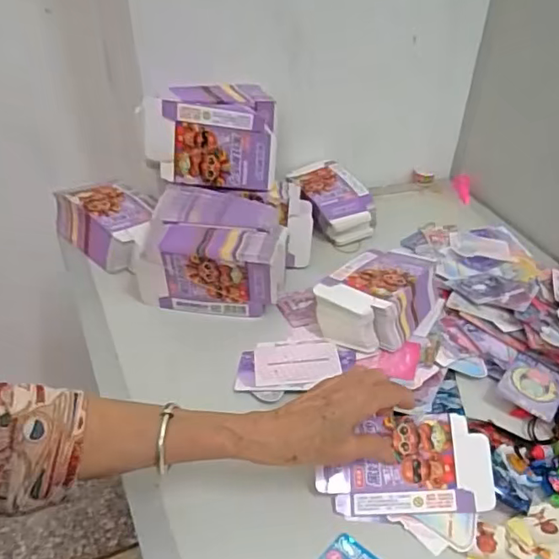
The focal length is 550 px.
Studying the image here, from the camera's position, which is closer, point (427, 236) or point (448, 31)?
point (448, 31)

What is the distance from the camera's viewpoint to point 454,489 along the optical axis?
1.386 feet

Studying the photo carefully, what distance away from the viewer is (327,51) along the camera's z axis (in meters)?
0.71

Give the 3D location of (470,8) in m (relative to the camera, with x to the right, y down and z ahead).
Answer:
(0.225, -0.301, 0.656)

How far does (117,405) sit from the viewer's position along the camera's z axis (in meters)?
0.40

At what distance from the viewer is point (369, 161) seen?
88.4 cm

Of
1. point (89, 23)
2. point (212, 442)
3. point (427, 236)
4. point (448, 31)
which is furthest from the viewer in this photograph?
point (89, 23)

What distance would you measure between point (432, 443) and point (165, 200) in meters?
0.41

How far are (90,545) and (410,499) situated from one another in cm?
86.1

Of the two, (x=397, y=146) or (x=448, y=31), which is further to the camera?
(x=397, y=146)

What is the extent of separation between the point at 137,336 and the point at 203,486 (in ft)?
0.68

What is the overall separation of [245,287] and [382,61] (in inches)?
13.24

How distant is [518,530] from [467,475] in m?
0.06

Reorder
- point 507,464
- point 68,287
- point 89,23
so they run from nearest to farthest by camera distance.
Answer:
1. point 507,464
2. point 89,23
3. point 68,287

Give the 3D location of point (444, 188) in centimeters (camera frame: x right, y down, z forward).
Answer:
(28.8, -14.6, 93.3)

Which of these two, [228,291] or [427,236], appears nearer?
[228,291]

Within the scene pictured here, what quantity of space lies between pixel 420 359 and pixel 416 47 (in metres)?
0.38

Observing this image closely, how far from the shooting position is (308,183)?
2.670 ft

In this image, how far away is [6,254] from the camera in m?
1.00

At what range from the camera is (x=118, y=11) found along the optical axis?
871mm

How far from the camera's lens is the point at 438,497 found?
1.389ft

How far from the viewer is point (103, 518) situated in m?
1.11

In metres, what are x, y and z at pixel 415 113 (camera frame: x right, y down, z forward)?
(0.199, -0.225, 0.799)
